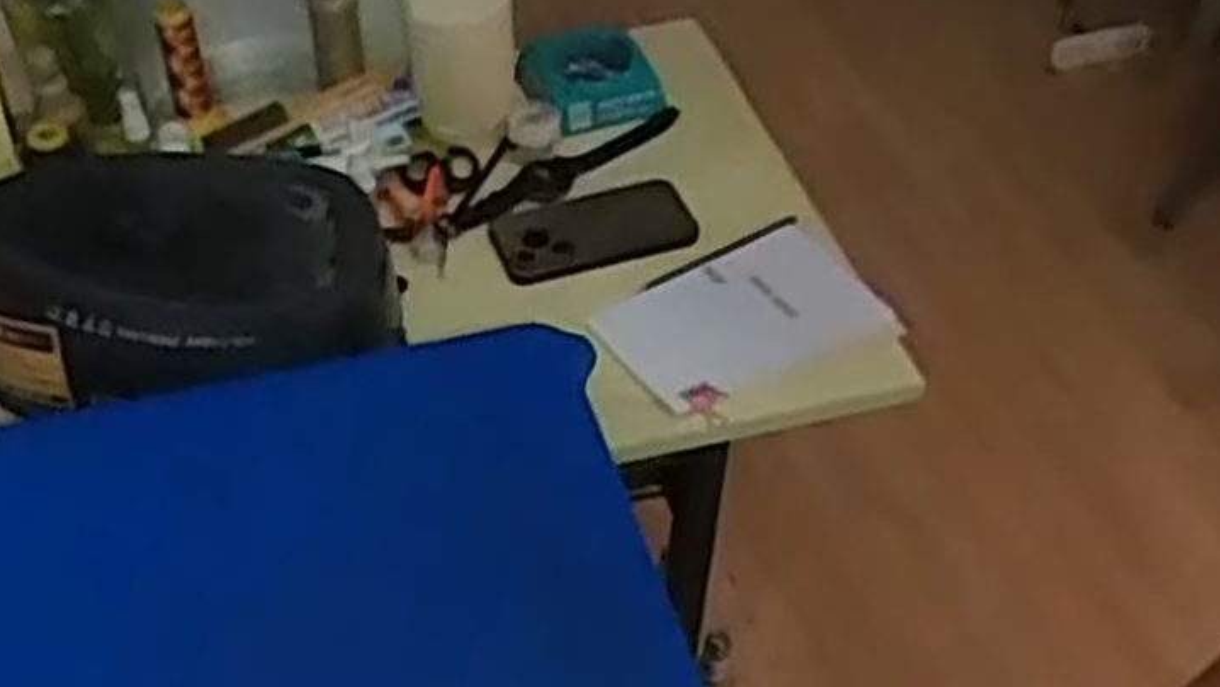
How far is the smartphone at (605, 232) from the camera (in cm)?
115.1
